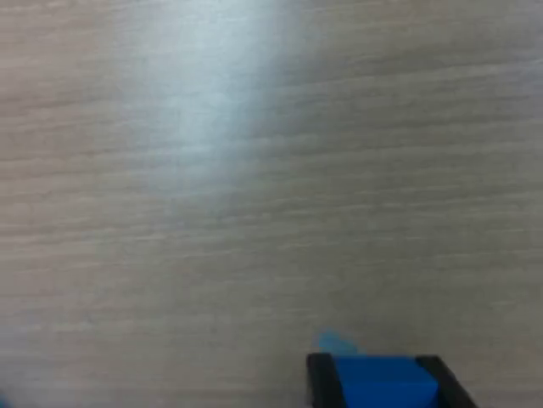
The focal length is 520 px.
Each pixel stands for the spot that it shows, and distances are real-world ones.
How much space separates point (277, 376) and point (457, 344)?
0.198ft

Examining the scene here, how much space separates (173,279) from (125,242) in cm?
2.1

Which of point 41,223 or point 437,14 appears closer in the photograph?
point 437,14

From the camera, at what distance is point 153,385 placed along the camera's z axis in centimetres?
18.5

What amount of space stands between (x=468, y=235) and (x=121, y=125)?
4.82 inches

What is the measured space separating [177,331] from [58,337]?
0.045 meters

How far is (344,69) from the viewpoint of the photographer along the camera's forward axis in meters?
0.171

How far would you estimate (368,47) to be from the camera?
16.9 cm

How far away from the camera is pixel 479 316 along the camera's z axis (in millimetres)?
168

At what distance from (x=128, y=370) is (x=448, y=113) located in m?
0.140

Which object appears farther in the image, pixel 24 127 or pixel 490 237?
pixel 24 127

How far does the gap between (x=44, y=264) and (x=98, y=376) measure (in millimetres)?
45

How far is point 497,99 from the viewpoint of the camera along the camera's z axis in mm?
164

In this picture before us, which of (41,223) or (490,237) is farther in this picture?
(41,223)

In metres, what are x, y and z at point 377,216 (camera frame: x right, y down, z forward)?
(0.035, 0.004, 0.171)

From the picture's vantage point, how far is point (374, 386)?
0.140 meters

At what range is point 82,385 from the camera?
0.618 ft

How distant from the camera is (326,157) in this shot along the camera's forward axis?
6.79 inches

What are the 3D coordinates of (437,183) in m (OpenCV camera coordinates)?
(0.054, -0.007, 0.168)

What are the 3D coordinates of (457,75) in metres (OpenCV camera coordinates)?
(0.059, -0.041, 0.166)

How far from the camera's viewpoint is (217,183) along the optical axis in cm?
17.8
